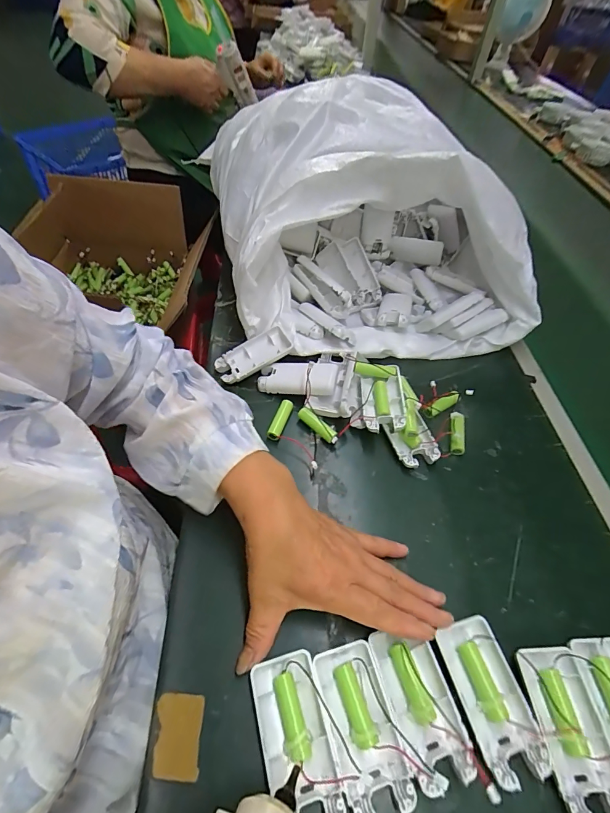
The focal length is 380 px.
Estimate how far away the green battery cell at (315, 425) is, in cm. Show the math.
Edge pixels: (299, 410), (336, 441)
True size ≈ 5.4 cm
Size in the image = sqrt((336 - 299)^2 + (441 - 410)^2) = 48 px
Distance from the camera = focal length * true size / size in the image = 380 * 5.4 / 48 = 42.8 cm
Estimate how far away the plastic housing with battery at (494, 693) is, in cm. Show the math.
Edge pixels: (453, 624), (521, 789)
True size ≈ 13.1 cm
Size in the image = sqrt((521 - 453)^2 + (789 - 624)^2) = 178 px
Distance from the camera = focal length * true size / size in the image = 380 * 13.1 / 178 = 28.0 cm
